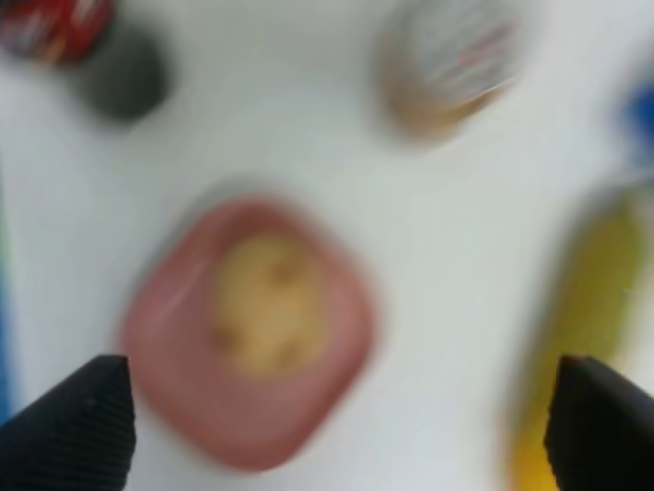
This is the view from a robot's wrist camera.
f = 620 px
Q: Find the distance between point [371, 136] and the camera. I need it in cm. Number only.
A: 37.6
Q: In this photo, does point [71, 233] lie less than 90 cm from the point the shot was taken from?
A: yes
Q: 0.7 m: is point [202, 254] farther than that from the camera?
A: no
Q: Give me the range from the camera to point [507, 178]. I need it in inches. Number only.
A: 14.9
